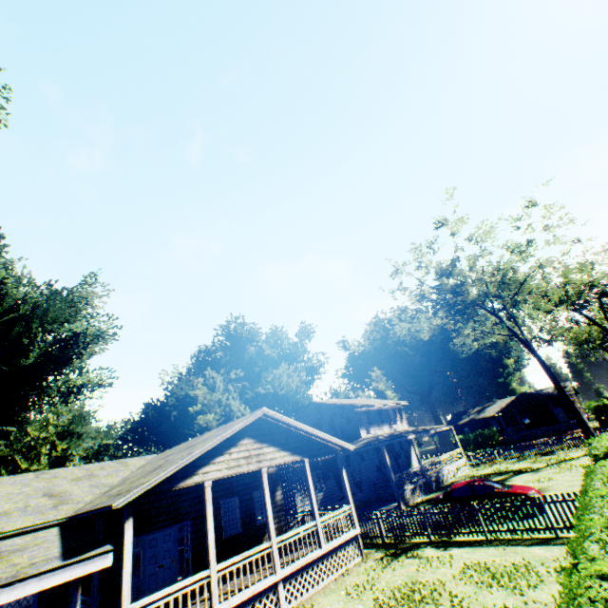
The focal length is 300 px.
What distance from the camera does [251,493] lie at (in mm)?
16719

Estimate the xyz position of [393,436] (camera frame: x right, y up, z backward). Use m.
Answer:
(7.69, -11.35, -26.03)

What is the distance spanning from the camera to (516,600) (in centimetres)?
795

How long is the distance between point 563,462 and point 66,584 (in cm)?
3124

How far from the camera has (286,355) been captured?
52.2m

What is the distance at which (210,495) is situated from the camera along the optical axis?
10.5 metres

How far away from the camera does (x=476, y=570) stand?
10.0 metres

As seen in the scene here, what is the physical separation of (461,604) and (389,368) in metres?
73.5

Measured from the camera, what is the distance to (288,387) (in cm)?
4306

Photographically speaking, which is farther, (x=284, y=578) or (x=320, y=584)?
(x=320, y=584)

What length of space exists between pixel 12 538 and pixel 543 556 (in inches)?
665

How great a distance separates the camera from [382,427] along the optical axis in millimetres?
32938

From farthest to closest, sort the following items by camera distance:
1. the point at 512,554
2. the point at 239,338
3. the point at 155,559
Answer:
the point at 239,338 > the point at 155,559 > the point at 512,554

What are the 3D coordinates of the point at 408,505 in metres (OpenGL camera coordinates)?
(7.58, -14.57, -21.94)

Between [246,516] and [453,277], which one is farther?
[453,277]

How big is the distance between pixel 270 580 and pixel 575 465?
915 inches

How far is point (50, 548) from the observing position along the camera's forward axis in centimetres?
833

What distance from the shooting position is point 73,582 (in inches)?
304

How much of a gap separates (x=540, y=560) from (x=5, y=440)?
5224cm

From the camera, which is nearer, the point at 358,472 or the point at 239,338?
the point at 358,472

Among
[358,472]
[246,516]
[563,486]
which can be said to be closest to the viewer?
[246,516]

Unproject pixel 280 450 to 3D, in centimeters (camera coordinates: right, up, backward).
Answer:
(-102, -644, -1334)

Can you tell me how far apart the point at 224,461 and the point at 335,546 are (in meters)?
6.56
